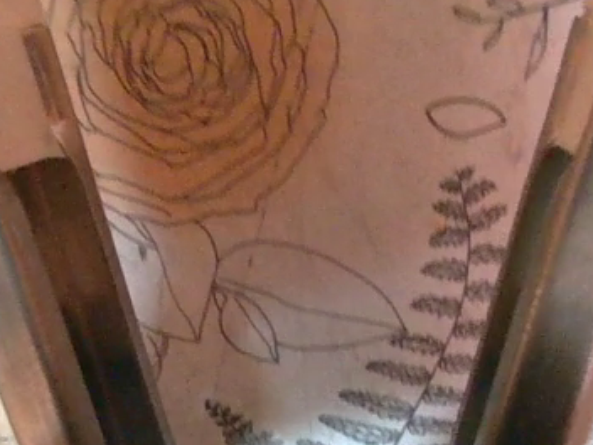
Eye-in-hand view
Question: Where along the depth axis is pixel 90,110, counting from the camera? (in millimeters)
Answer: 78 millimeters

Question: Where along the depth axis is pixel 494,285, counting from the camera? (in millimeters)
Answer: 85 millimeters

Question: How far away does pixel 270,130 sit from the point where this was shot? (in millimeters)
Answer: 79 millimeters

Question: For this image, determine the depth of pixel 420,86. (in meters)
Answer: 0.078 meters

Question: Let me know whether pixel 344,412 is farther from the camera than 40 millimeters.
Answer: yes

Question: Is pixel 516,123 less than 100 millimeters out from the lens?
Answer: yes

